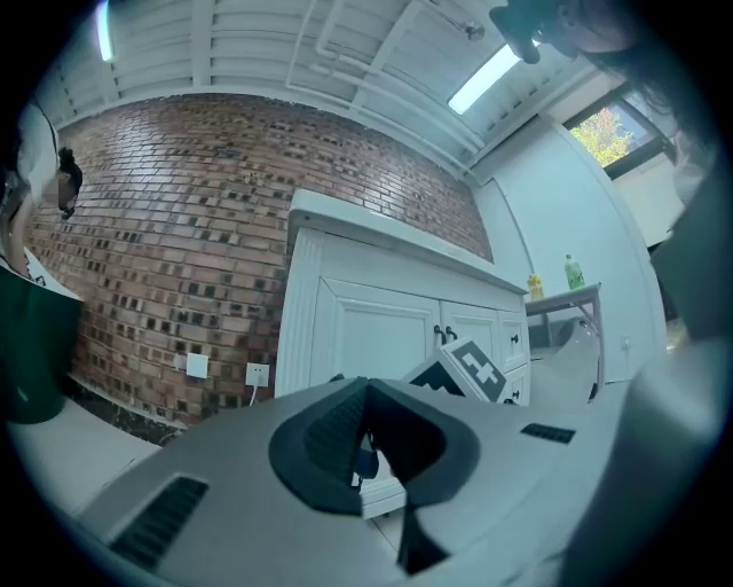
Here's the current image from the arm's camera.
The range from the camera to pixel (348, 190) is 101.6 centimeters.
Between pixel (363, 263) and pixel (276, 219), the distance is 67.0 centimeters.
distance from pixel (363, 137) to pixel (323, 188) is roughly 89.9 centimeters
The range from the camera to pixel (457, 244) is 139.4 centimeters.
